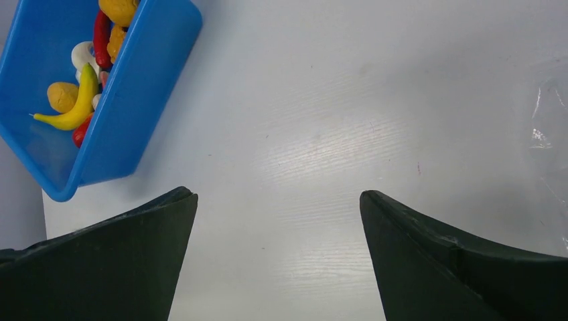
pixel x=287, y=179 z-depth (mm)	410
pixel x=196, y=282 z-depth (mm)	474
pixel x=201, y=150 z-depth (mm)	477
